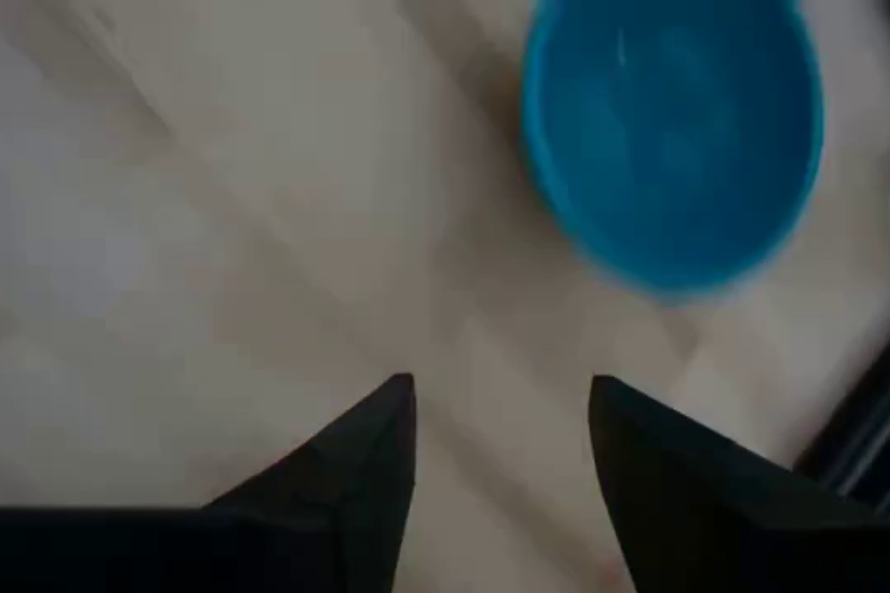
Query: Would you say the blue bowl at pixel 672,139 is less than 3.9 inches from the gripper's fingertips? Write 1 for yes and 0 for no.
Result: 0
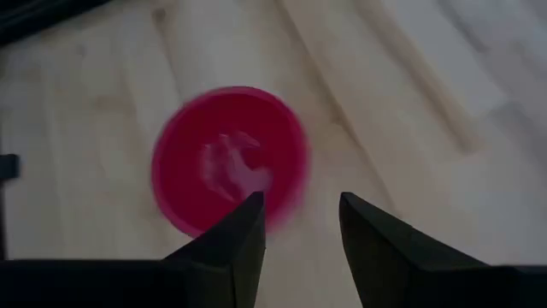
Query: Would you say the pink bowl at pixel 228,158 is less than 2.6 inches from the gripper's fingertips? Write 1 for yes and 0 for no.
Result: 0
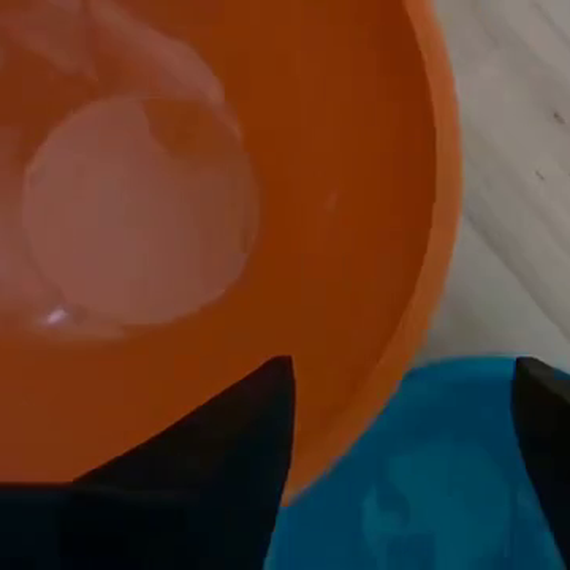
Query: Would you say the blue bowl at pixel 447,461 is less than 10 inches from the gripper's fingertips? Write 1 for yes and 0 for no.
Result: 1
